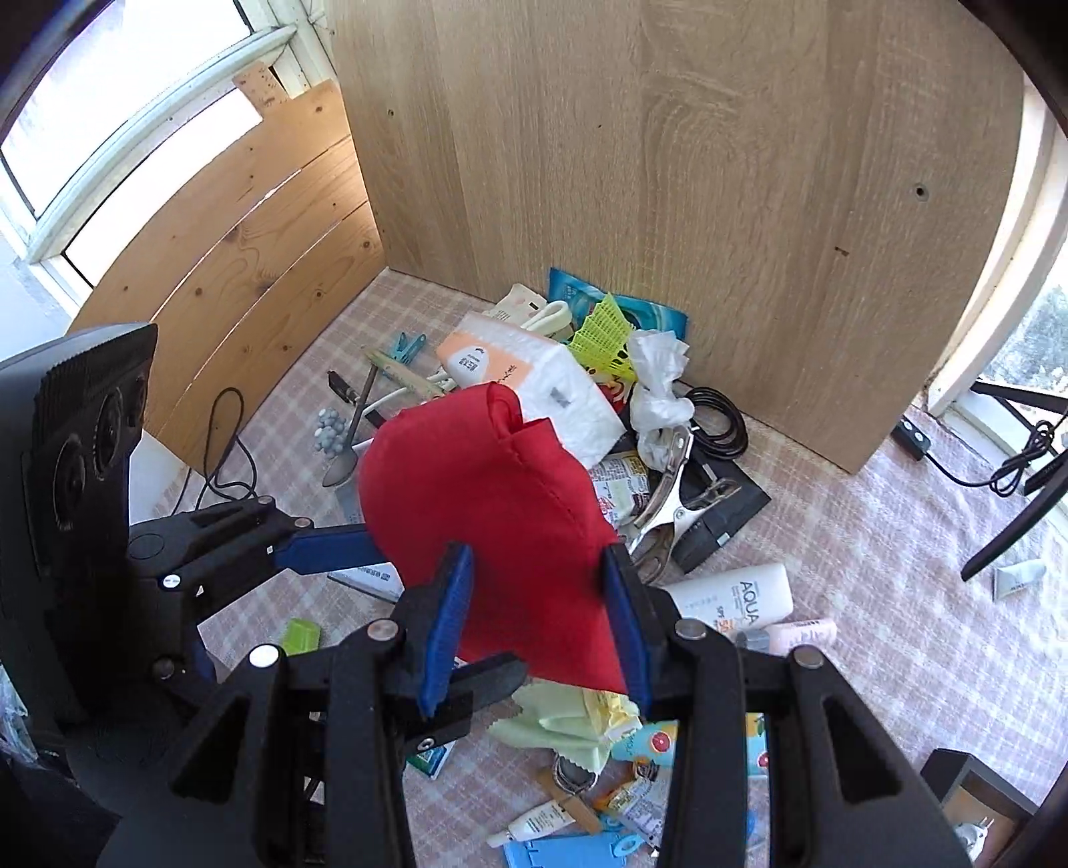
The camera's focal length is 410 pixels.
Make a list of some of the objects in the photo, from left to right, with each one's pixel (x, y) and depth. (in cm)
- white tissue pack: [547, 381], 20.8 cm
- blue plastic packet: [581, 296], 31.1 cm
- green cloth: [582, 725], 19.0 cm
- yellow mesh object: [599, 344], 26.6 cm
- white plastic bag: [658, 358], 21.8 cm
- metal spring clamp: [665, 513], 23.1 cm
- white sunscreen bottle: [730, 602], 21.1 cm
- black coiled cable: [731, 444], 26.7 cm
- white small tube: [779, 639], 19.1 cm

